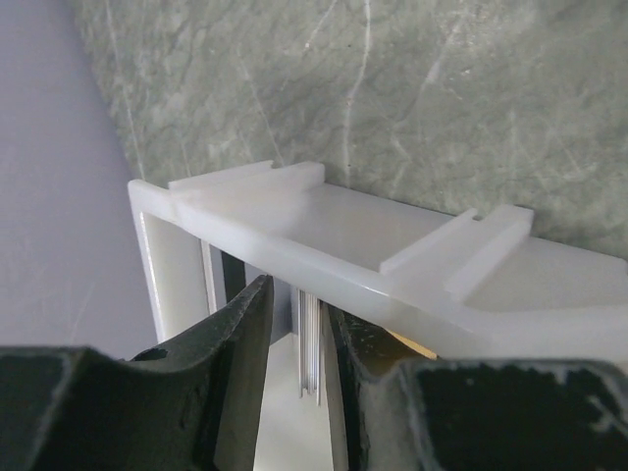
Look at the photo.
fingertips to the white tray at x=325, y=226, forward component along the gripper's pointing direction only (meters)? 0.006 m.
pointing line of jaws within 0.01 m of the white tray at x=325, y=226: No.
